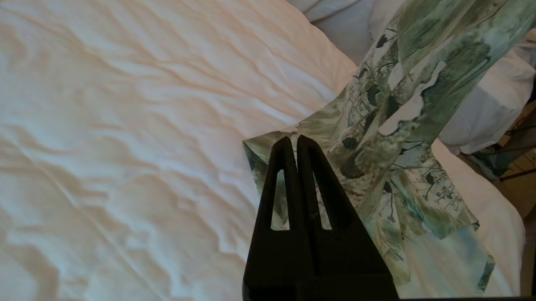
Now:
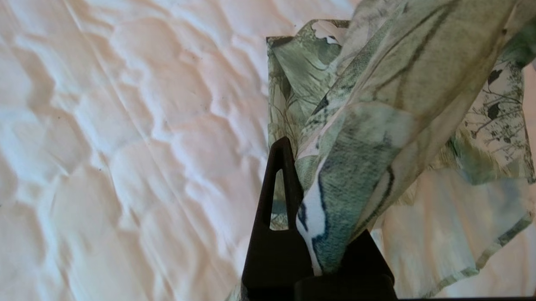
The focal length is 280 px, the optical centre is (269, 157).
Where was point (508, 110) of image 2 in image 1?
[438, 176]
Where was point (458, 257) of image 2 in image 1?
out of view
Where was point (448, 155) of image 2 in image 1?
[415, 224]
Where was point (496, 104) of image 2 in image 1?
[429, 174]
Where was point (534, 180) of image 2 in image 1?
[478, 226]
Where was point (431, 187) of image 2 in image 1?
[416, 258]
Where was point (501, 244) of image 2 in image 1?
[482, 289]
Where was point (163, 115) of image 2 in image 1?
[175, 268]
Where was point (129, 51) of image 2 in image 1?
[127, 213]
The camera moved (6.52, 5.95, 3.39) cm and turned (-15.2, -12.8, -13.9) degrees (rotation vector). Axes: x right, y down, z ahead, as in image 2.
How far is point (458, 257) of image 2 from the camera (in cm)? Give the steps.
Match in image 1: out of view, so can't triangulate
Estimated depth ≈ 31.5 cm
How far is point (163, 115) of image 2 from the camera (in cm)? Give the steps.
Match in image 1: (175, 268)
Lens distortion: small
Without the rotation = (175, 268) rotated by (15.2, 12.8, 13.9) degrees = (231, 170)
Parallax in x = 231 - 163 = 68 px
Pixels from centre = 231 - 269 = -38 px
Depth = (focal length · move right - pixels from centre · move ahead) / parallax = (280 · 6.52 - (-38) · 3.39) / 68 = (1825.6 - (-128.82)) / 68 = 1954.42 / 68 = 28.7 cm
